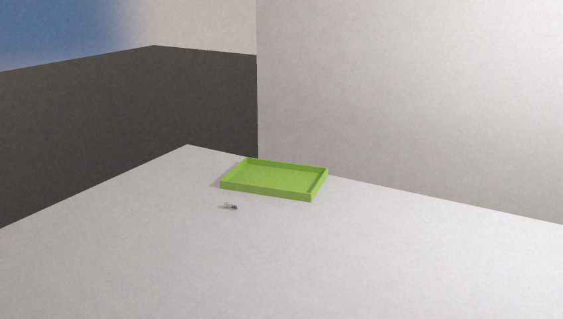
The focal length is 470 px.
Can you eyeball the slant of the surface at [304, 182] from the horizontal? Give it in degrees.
0°.

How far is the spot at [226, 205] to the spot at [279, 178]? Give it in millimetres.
140 millimetres.

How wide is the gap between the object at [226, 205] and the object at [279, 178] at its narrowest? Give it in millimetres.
56 millimetres.

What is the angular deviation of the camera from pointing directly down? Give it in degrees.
68°.

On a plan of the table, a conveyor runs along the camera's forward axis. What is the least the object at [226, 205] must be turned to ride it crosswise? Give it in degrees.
23°.

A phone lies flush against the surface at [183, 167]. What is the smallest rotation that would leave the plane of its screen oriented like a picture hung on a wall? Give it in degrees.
90°.

